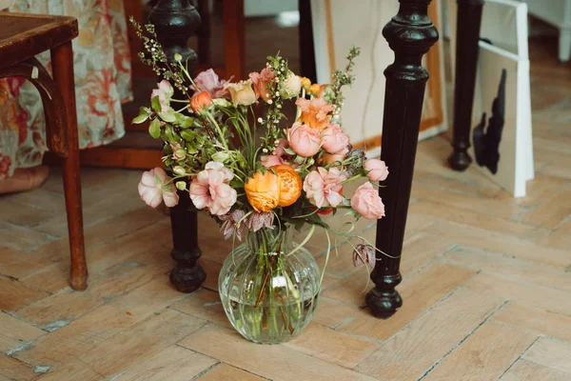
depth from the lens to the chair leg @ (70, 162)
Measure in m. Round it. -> 2.02m
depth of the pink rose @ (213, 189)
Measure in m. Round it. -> 1.77m
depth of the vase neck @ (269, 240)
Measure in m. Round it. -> 1.88m
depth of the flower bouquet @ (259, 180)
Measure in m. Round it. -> 1.77m
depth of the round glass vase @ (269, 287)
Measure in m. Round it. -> 1.88m
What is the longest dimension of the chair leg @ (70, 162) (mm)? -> 428mm
